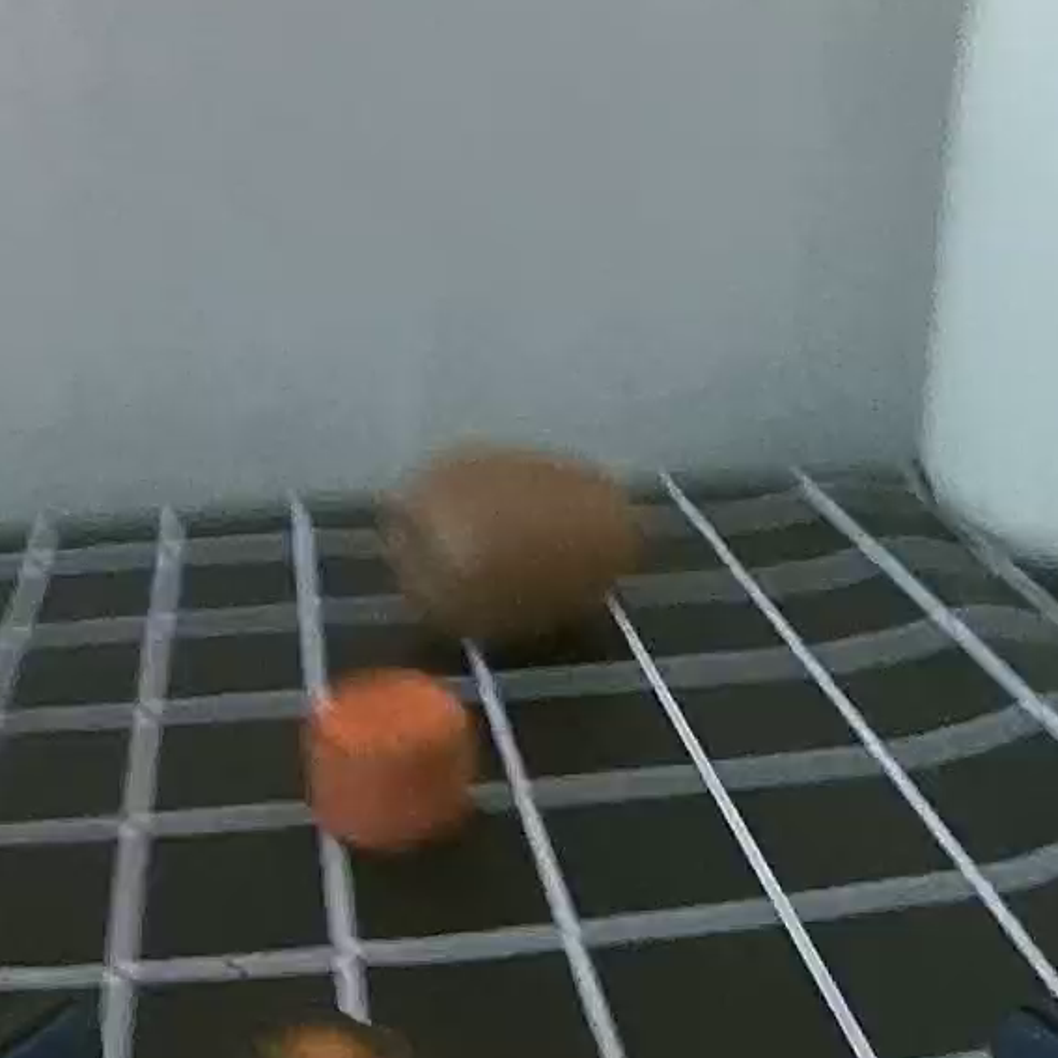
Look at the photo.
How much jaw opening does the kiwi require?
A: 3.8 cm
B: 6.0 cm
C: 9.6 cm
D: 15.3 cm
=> B
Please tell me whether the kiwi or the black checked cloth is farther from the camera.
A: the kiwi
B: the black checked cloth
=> A
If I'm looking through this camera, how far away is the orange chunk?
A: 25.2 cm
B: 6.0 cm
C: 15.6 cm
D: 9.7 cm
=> A
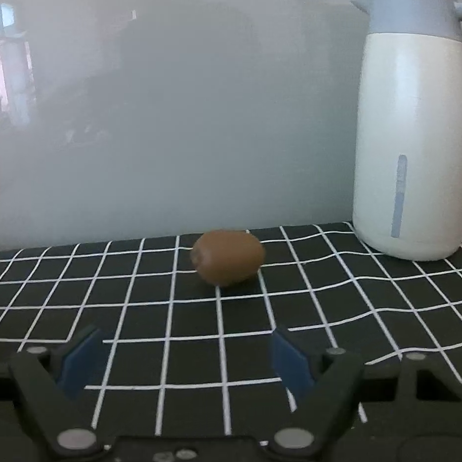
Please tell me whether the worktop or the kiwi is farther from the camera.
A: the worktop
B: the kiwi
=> B
